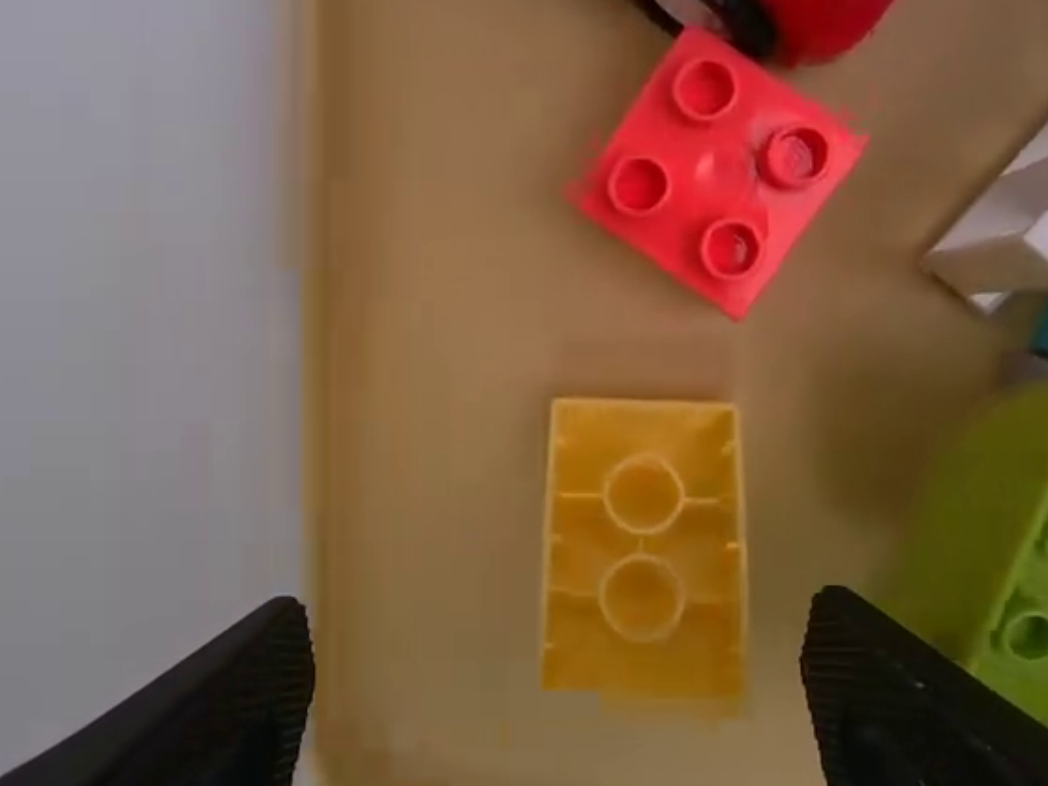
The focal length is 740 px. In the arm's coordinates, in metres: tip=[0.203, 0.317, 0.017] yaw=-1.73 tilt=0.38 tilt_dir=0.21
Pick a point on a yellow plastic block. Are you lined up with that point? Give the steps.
Yellow plastic block: pixel (643, 550)
Spot straight below the gripper: (583, 557)
Error right in the image: about 0.010 m
Error up in the image: about 0.001 m
Image right, in the arm's axes = (cos(yaw), sin(yaw)) = (cos(-1.73), sin(-1.73)) = (-0.159, -0.987)
Image up, in the arm's axes = (-sin(yaw), cos(yaw)) = (0.987, -0.159)
Move = error right * image right + error up * image up = 0.010 * (-0.159, -0.987) + 0.001 * (0.987, -0.159) = (-0.001, -0.010) m
Goal = tip + move = (0.203, 0.317) + (-0.001, -0.010) = (0.202, 0.307) m
Length of the move = sqrt((-0.001)^2 + (-0.010)^2) = 0.010 m
Lined up (within 0.02 m)? 0.010 < 0.02, so yes
